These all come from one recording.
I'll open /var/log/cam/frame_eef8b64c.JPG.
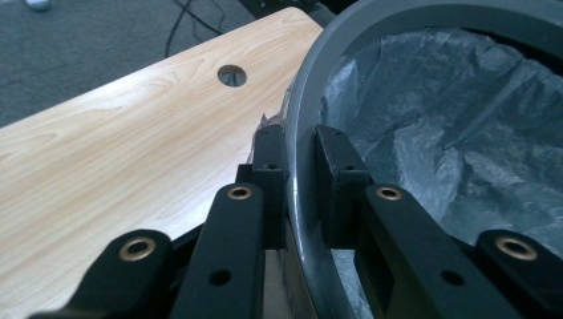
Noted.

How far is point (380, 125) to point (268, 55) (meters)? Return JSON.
{"estimate_m": 0.356}
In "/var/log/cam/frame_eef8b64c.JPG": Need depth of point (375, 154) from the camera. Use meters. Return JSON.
{"estimate_m": 0.234}
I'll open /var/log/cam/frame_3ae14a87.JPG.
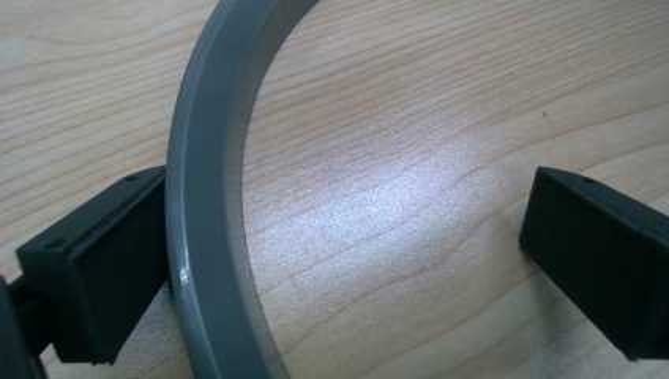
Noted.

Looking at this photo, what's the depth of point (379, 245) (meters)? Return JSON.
{"estimate_m": 0.096}
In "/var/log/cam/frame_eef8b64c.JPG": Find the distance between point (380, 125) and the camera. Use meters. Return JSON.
{"estimate_m": 0.229}
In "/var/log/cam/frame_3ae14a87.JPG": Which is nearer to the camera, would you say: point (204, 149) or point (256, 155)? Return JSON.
{"estimate": "point (204, 149)"}
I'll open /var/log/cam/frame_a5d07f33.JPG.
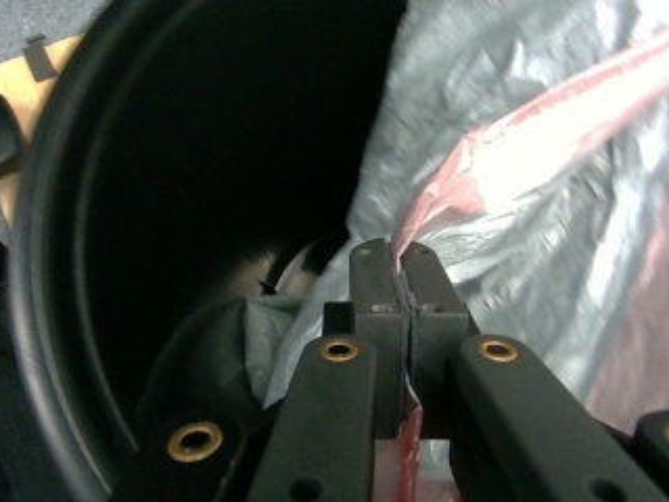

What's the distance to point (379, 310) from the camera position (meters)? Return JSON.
{"estimate_m": 0.081}
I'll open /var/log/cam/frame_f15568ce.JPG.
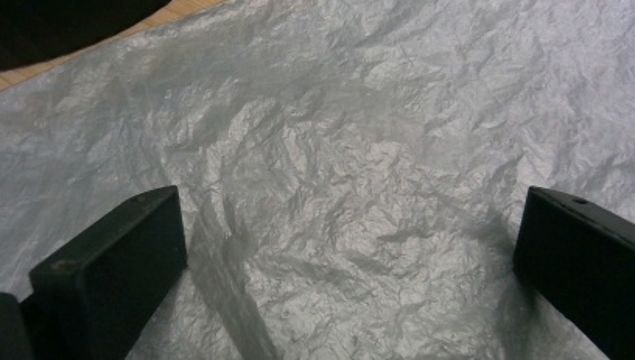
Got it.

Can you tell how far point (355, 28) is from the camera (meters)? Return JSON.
{"estimate_m": 0.134}
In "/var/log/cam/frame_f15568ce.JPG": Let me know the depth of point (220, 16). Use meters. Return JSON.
{"estimate_m": 0.138}
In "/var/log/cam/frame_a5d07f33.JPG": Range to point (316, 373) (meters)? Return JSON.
{"estimate_m": 0.066}
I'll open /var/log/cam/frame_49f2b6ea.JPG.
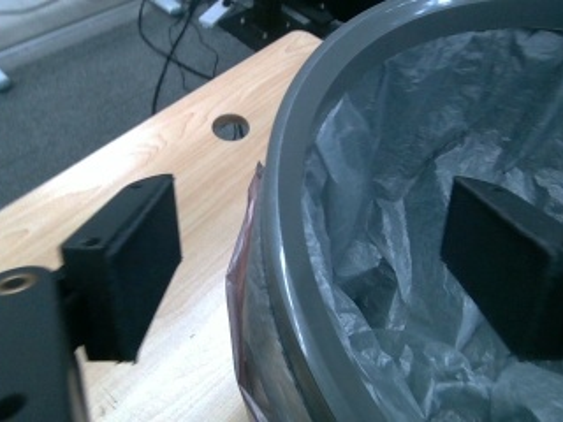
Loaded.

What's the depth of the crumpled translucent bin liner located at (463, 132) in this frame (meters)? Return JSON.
{"estimate_m": 0.234}
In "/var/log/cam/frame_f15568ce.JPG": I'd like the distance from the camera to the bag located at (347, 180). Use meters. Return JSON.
{"estimate_m": 0.106}
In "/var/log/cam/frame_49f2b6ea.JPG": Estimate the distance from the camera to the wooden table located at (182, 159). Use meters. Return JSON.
{"estimate_m": 0.471}
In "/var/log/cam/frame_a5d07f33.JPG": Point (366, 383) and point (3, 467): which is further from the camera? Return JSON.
{"estimate": "point (3, 467)"}
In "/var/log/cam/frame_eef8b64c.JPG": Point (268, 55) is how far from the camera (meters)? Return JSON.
{"estimate_m": 0.528}
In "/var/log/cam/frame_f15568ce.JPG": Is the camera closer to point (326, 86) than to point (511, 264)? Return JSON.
{"estimate": false}
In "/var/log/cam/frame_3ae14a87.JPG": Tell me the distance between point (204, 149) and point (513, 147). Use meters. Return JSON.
{"estimate_m": 0.092}
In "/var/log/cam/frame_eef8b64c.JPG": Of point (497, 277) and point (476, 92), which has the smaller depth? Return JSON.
{"estimate": "point (497, 277)"}
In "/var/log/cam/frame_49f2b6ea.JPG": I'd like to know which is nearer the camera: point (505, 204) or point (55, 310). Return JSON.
{"estimate": "point (55, 310)"}
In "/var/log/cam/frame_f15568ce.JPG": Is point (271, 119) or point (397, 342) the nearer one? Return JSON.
{"estimate": "point (397, 342)"}
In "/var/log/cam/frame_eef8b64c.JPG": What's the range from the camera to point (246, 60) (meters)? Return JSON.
{"estimate_m": 0.508}
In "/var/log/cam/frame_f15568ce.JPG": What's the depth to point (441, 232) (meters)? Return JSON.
{"estimate_m": 0.099}
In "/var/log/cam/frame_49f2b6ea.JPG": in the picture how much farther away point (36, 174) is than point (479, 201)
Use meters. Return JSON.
{"estimate_m": 1.087}
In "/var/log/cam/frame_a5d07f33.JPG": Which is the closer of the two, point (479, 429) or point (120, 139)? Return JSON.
{"estimate": "point (479, 429)"}
